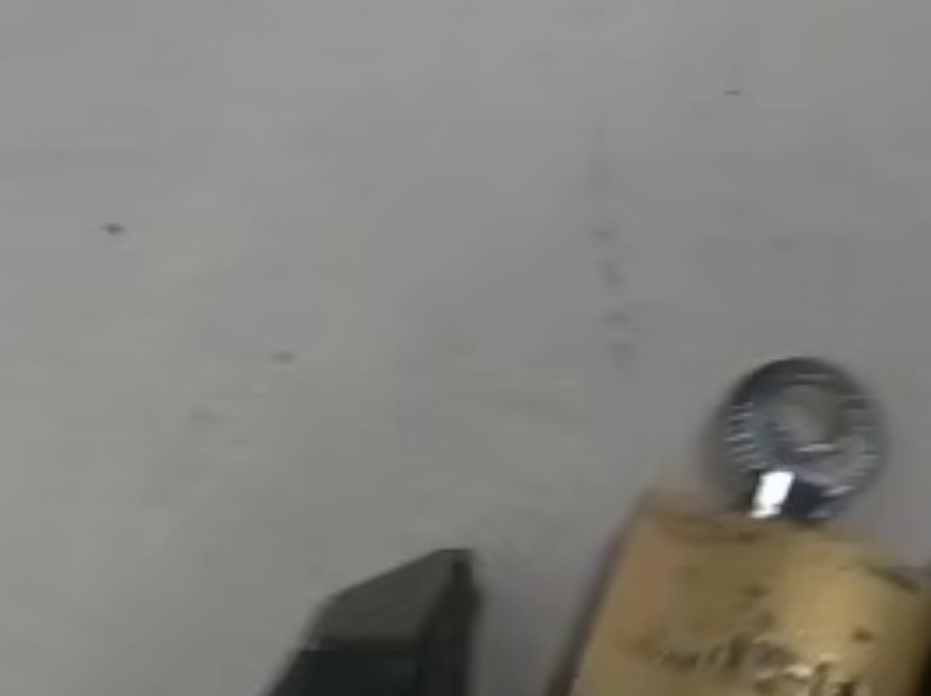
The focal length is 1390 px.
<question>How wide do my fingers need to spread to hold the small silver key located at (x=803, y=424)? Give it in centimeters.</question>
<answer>1.4 centimeters</answer>
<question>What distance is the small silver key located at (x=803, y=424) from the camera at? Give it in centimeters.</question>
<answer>10.7 centimeters</answer>
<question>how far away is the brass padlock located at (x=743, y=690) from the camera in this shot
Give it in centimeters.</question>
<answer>9.0 centimeters</answer>
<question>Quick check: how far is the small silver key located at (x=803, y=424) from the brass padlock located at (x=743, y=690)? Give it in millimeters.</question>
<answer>26 millimeters</answer>
